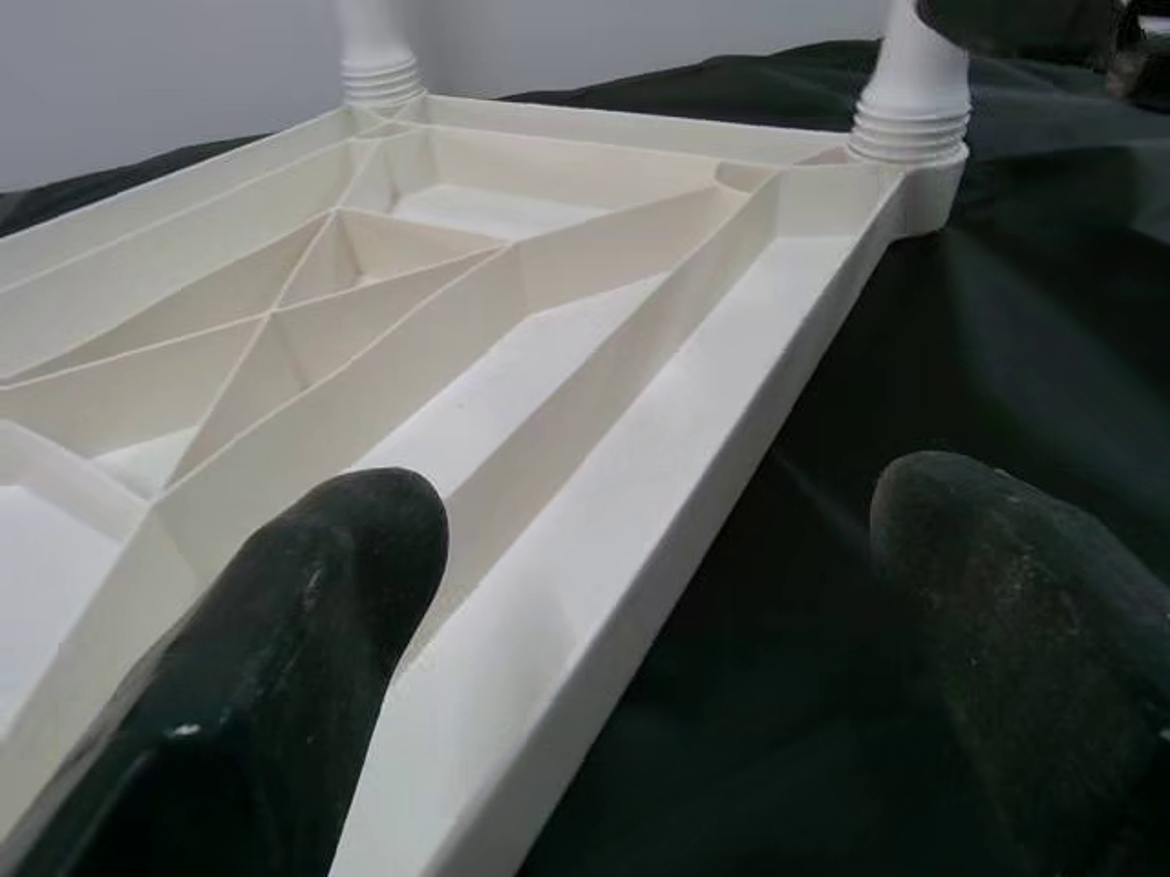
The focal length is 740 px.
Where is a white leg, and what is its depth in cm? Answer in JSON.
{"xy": [379, 68], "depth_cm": 41.3}
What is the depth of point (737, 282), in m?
0.288
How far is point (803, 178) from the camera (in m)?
0.297
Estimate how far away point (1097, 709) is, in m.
0.062
